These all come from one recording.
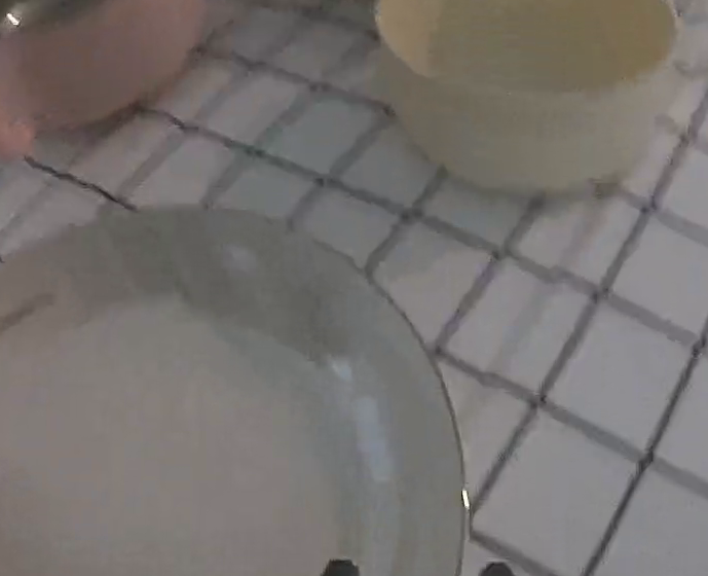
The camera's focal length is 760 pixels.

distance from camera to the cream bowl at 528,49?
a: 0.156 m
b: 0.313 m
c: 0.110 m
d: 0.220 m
b
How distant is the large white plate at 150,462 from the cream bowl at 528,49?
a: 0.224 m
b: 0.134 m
a
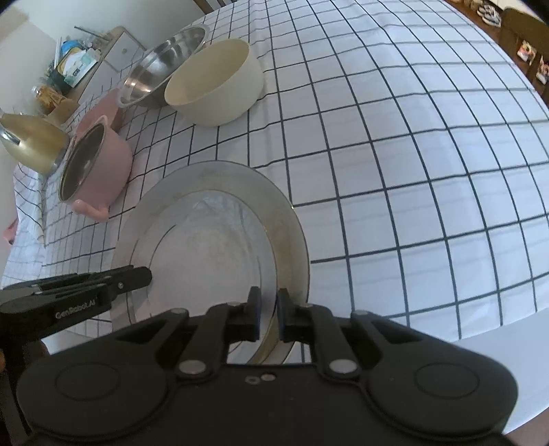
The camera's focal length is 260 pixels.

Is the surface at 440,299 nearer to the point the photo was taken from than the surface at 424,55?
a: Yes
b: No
a
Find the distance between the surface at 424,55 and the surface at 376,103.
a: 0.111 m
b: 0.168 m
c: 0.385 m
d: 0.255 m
a
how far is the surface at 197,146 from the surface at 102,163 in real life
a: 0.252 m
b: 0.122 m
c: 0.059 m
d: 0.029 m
b
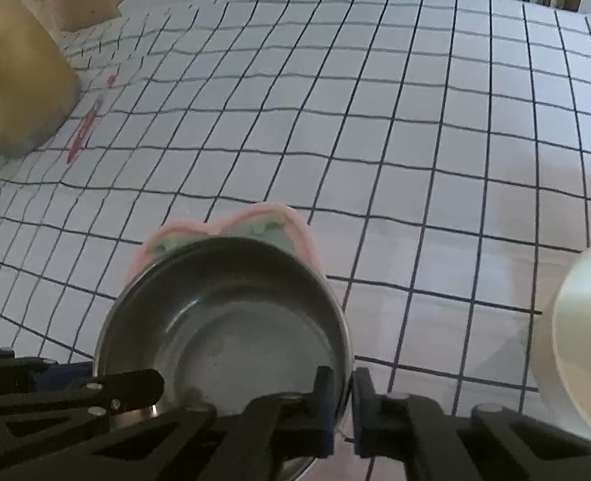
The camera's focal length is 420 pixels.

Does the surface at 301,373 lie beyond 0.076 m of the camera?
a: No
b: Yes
b
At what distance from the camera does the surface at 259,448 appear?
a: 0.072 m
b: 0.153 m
a
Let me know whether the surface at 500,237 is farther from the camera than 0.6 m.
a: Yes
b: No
b
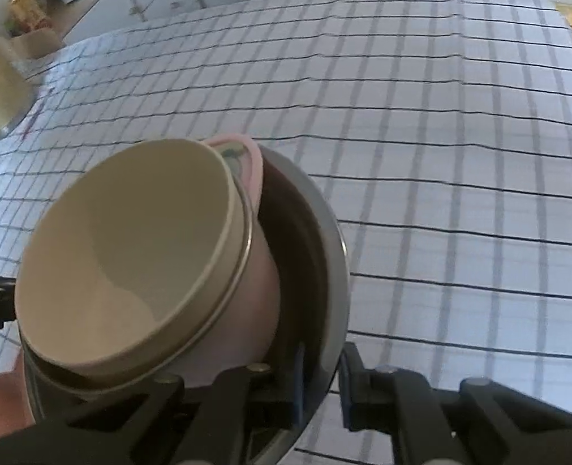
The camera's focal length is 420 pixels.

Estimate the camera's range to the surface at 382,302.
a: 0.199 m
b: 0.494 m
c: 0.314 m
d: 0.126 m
c
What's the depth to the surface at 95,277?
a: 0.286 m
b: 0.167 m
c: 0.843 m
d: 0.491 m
b
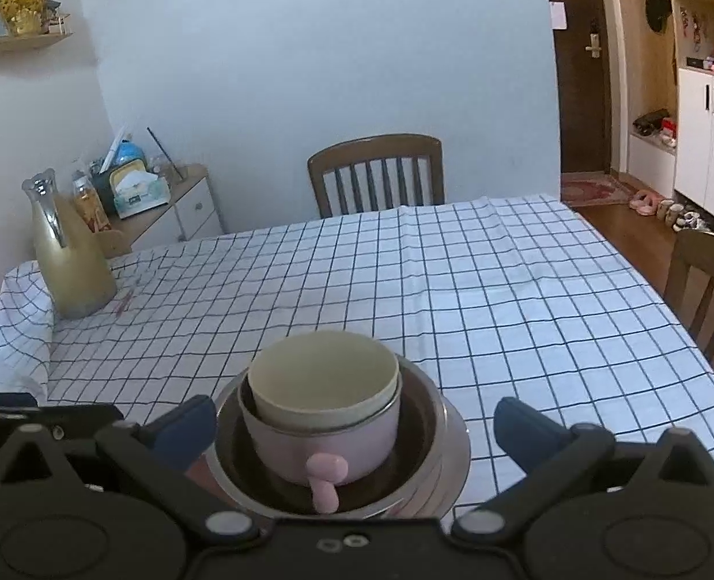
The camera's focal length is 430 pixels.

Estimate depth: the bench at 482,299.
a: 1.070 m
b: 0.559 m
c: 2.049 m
b
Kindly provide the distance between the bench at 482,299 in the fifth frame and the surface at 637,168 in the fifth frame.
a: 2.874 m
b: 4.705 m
a
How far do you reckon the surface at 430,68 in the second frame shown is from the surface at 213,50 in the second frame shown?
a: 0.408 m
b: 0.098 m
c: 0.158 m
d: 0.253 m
d
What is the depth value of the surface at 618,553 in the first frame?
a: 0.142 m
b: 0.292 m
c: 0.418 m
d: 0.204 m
d
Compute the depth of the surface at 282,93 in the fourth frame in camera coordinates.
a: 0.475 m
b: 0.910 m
a
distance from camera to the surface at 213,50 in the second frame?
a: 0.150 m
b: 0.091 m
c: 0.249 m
c
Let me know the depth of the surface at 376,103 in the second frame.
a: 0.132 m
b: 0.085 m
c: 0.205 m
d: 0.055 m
c
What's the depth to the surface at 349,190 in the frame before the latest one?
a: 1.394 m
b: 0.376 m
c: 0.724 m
b
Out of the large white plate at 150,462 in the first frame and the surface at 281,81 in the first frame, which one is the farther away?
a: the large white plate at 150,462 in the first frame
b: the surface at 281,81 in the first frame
b
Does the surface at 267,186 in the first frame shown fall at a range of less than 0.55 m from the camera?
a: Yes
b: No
a
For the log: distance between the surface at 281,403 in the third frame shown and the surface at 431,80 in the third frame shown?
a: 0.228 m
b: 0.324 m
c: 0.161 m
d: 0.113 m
b
